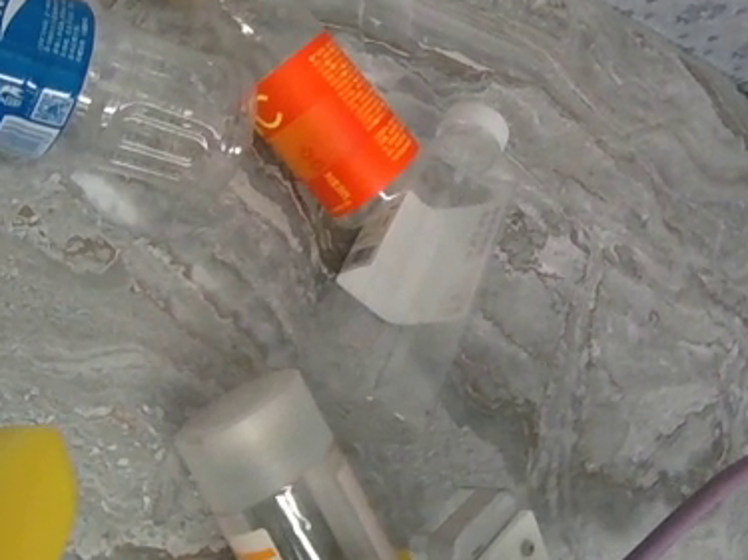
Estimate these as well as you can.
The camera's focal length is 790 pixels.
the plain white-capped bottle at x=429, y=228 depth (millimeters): 427
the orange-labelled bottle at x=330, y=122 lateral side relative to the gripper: left
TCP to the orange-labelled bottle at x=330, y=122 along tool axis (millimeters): 274
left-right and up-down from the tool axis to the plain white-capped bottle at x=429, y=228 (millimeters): left 15 and down 137
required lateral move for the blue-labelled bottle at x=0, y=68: left
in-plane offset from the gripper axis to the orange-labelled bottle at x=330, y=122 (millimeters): left 60 and down 63
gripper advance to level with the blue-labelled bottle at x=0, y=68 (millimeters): 185
